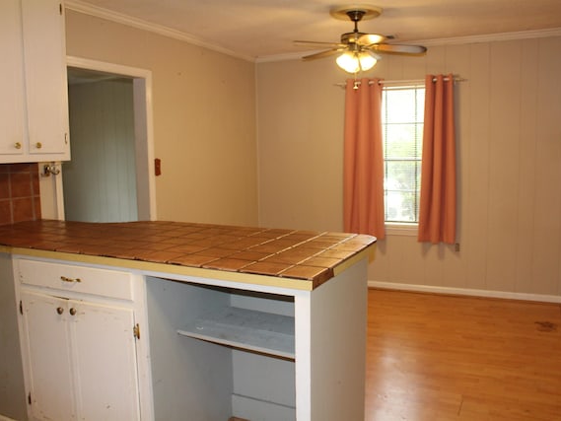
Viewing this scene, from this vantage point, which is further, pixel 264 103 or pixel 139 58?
pixel 264 103

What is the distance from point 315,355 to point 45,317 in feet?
4.40

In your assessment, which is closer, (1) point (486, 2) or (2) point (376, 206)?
(1) point (486, 2)

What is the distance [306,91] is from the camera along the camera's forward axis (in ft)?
17.8

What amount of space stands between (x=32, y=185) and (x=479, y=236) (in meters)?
3.76

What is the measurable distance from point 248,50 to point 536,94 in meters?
2.67

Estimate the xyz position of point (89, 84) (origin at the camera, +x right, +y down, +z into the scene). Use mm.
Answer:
(-2269, -1497, 6233)

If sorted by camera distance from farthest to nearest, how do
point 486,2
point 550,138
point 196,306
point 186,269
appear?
point 550,138 > point 486,2 > point 196,306 > point 186,269

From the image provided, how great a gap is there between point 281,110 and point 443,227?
80.4 inches

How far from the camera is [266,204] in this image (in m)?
5.77

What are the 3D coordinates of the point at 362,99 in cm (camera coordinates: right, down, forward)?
(79, -107, 504)

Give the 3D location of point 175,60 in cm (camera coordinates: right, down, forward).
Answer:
(-87, -124, 435)

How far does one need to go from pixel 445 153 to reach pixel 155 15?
2.76 meters

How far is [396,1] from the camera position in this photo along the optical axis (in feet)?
11.5

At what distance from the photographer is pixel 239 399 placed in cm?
271

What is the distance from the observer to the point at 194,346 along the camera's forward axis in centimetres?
242

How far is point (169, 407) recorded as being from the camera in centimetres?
227

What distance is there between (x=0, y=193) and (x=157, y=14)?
1669 mm

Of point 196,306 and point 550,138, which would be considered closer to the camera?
point 196,306

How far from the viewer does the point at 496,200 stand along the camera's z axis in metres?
4.76

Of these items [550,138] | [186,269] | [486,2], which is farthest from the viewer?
[550,138]

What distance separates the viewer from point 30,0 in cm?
277

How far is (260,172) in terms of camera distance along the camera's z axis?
226 inches
